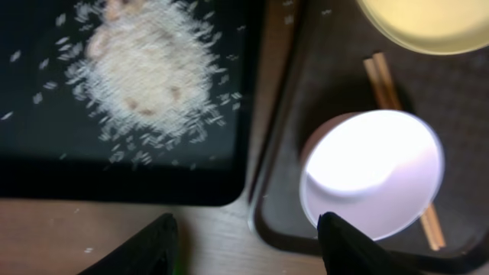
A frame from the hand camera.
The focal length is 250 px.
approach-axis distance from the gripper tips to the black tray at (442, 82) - 16 cm
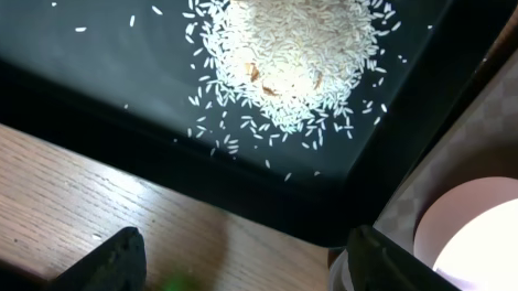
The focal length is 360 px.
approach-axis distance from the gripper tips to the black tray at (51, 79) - 14 cm
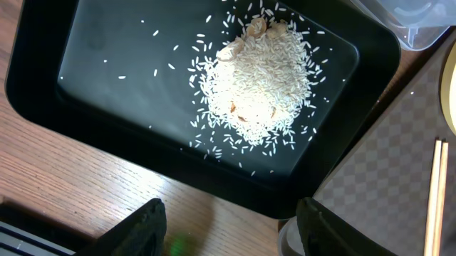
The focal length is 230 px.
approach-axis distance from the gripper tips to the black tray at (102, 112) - 14 cm
